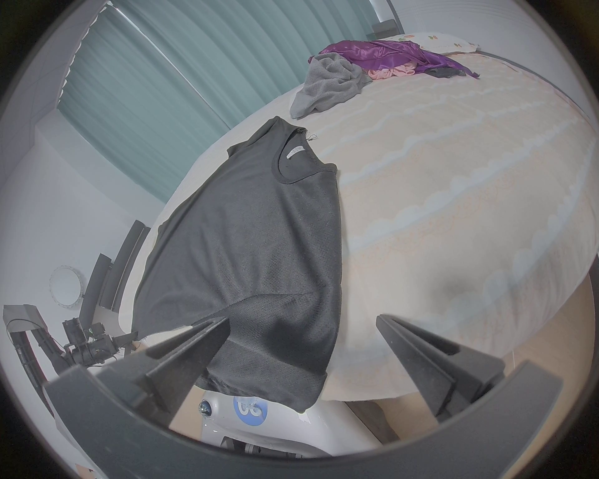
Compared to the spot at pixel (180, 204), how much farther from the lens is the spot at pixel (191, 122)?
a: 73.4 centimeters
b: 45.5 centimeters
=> a
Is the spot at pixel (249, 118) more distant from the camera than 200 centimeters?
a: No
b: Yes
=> a
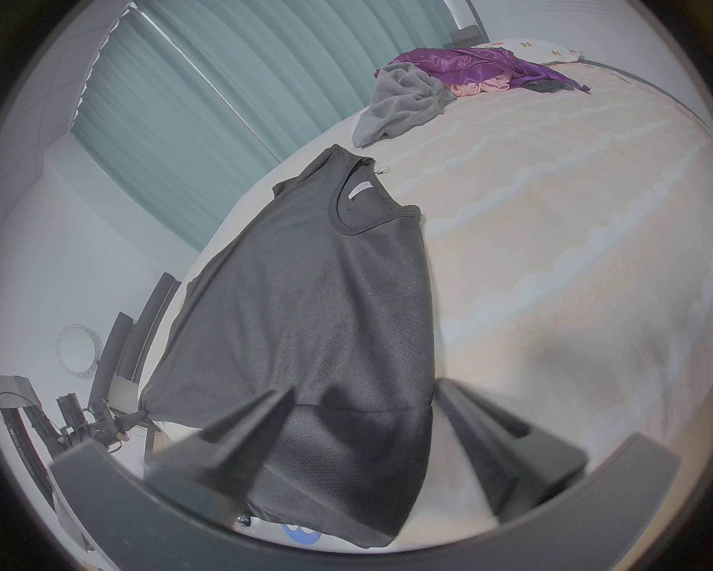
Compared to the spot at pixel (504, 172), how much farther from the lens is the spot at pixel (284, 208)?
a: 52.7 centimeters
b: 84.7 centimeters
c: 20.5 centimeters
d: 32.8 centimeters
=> c
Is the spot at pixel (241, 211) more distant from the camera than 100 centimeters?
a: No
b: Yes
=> a
